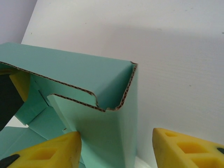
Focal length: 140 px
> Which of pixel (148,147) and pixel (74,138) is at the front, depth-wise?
Pixel (74,138), it seems.
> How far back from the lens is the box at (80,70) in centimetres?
About 7.4 centimetres from the camera.
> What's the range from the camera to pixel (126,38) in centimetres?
Approximately 18.8 centimetres.
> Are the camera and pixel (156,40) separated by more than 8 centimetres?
yes
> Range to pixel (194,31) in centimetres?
About 13.3 centimetres.
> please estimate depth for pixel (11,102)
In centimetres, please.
Depth: 11.2 centimetres.
